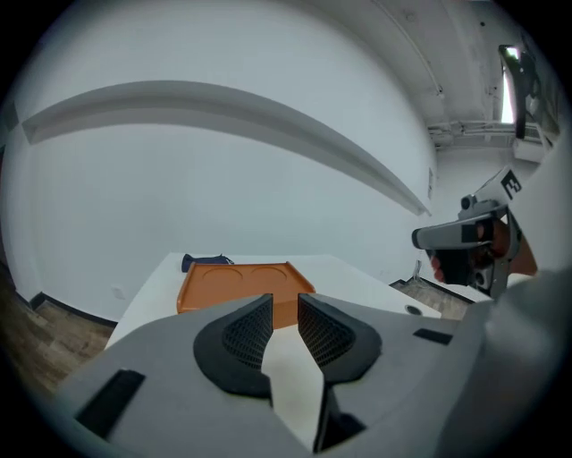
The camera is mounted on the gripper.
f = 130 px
A string stretched from pixel (214, 153) to the box at (237, 282) would measure 63.8 cm.
The box at (237, 282) sits 25.3 cm from the camera.
The vector from pixel (401, 228) to pixel (390, 205) has a length of 58.8 cm.
Out of pixel (214, 153) and pixel (401, 228), the one further from the camera is pixel (401, 228).
In this photo, of pixel (390, 205) and pixel (351, 193), the more distant one is pixel (390, 205).
In this image, the depth of pixel (227, 229) is roughly 67.9 cm.
From the look of it, pixel (249, 223) is 72.2 cm from the camera.
The camera depth at pixel (216, 134) is 55.6 cm.
